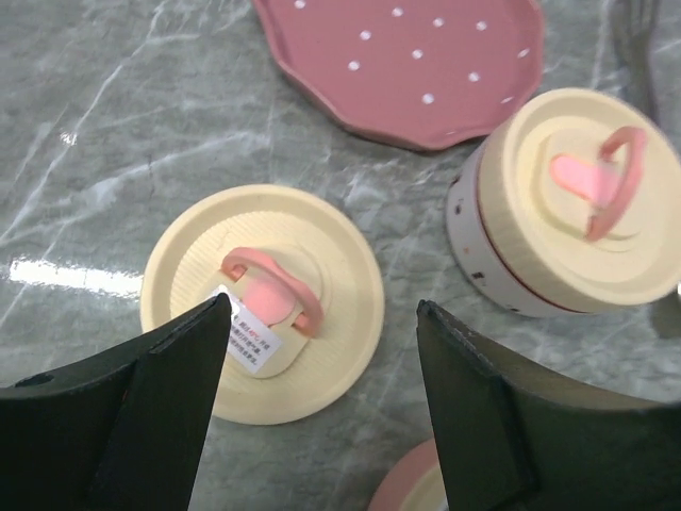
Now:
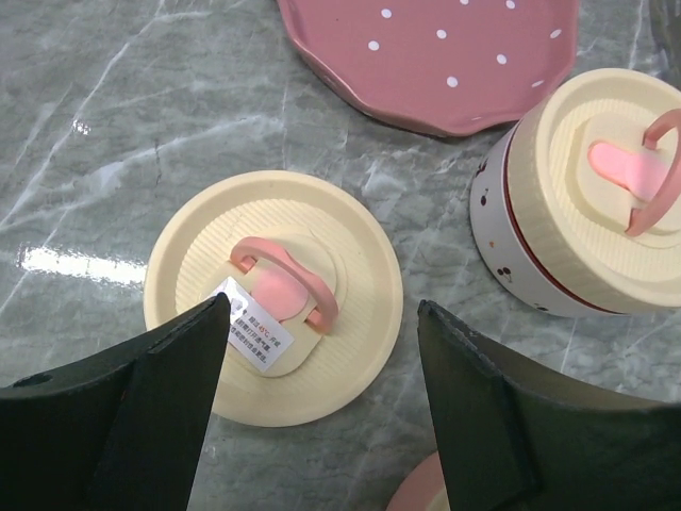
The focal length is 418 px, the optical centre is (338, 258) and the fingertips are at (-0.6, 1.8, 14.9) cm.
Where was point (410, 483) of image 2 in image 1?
[393, 477]
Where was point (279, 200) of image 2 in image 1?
[267, 212]
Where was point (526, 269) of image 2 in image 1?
[498, 274]
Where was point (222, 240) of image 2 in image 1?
[214, 250]
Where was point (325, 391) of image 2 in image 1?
[312, 390]
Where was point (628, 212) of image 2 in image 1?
[587, 219]
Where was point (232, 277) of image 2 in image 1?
[224, 285]
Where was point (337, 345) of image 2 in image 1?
[323, 347]
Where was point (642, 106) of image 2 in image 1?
[599, 123]
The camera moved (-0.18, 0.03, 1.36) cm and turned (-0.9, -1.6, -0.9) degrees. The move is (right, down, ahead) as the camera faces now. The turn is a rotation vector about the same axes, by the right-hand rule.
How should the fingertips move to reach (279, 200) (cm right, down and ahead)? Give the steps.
Same point in image 1: (267, 212)
Lens distortion: small
Without the rotation = (267, 212) rotated by (0.9, 1.6, 0.9) degrees = (280, 205)
Disparity in y = 205 - 200 = 5 px, too small to triangulate
Depth ≈ 20.1 cm
Right of the camera = (x - centre x) · depth / focal length = (279 - 338) · 20.1 / 418 = -2.8 cm
Down from the camera = (y - centre y) · depth / focal length = (200 - 258) · 20.1 / 418 = -2.8 cm
Offset = (right, down, depth) - fingertips = (-2.8, -2.8, 20.1) - (-0.6, 1.8, 14.9) = (-2.2, -4.6, 5.2) cm
Would the fingertips close on that exact spot? no
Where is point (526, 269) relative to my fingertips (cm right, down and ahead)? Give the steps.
Same point in image 1: (498, 274)
Lens distortion: small
Without the rotation = (498, 274) rotated by (0.9, 1.6, 0.9) degrees = (511, 270)
Disparity in x = 511 - 526 = -15 px
Pixels from centre = 511 - 338 = 173 px
Depth = (focal length · move right - pixels from centre · move ahead) / disparity = (418 · (-0.18) - 173 · 1.36) / (-15) = (-75.24 - 235.28) / (-15) = -310.52 / (-15) = 20.7 cm
Right of the camera = (x - centre x) · depth / focal length = (526 - 338) · 20.7 / 418 = 9.3 cm
Down from the camera = (y - centre y) · depth / focal length = (269 - 258) · 20.7 / 418 = 0.5 cm
Offset = (right, down, depth) - fingertips = (9.3, 0.5, 20.7) - (-0.6, 1.8, 14.9) = (9.9, -1.3, 5.8) cm
Would the fingertips close on that exact spot? no
